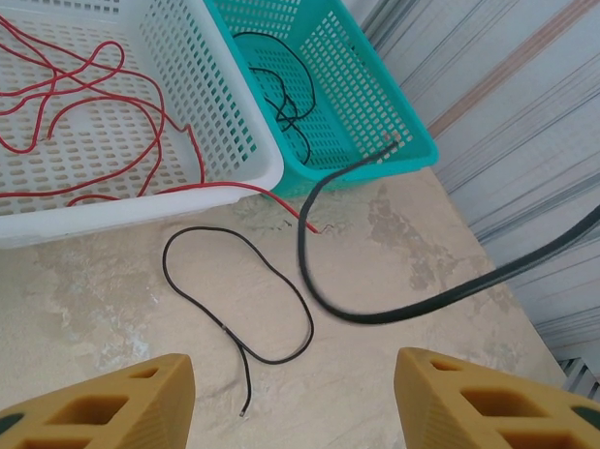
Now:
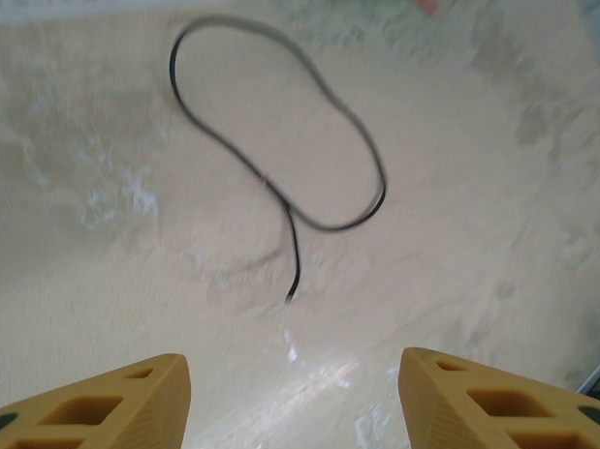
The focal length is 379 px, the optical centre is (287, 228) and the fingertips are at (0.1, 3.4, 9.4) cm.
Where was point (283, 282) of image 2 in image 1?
[239, 405]
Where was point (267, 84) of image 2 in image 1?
[226, 262]
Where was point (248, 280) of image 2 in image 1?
[213, 404]
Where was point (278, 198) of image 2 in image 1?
[234, 342]
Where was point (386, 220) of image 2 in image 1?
[315, 353]
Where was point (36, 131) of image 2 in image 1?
[72, 304]
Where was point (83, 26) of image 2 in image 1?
[108, 235]
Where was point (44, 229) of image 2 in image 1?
[70, 372]
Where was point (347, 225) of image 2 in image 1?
[286, 359]
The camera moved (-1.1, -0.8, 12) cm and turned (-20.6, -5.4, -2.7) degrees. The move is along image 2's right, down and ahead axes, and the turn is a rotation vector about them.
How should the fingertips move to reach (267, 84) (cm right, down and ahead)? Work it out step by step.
Same point in image 1: (226, 262)
Lens distortion: small
Without the rotation = (226, 262) rotated by (20.6, 5.4, 2.7) degrees = (263, 121)
Parallax in y = 121 - 84 = 37 px
Pixels from centre = 121 - 228 = -107 px
Depth = (focal length * move down - pixels from centre * move ahead) / parallax = (379 * (-0.8) - (-107) * 12) / 37 = (-303.2 - (-1284)) / 37 = 980.8 / 37 = 26.5 cm
Right of the camera = (x - centre x) * depth / focal length = (267 - 287) * 26.5 / 379 = -1.4 cm
Down from the camera = (y - centre y) * depth / focal length = (84 - 228) * 26.5 / 379 = -10.1 cm
From the fingertips = (right, down, depth) - fingertips = (-1.4, -10.1, 26.5) - (0.1, 3.4, 9.4) = (-1.5, -13.5, 17.1) cm
Would closing now pinch that exact spot? no
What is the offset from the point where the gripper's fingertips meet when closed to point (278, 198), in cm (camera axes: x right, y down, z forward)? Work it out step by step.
Same point in image 1: (234, 342)
Lens distortion: small
Without the rotation = (234, 342) rotated by (20.6, 5.4, 2.7) degrees = (270, 200)
Parallax in x = 270 - 278 = -8 px, too small to triangulate
Depth by eye ≈ 25.4 cm
Right of the camera = (x - centre x) * depth / focal length = (278 - 287) * 25.4 / 379 = -0.6 cm
Down from the camera = (y - centre y) * depth / focal length = (198 - 228) * 25.4 / 379 = -2.0 cm
From the fingertips = (right, down, depth) - fingertips = (-0.6, -2.0, 25.4) - (0.1, 3.4, 9.4) = (-0.7, -5.4, 16.0) cm
Would closing now pinch that exact spot? no
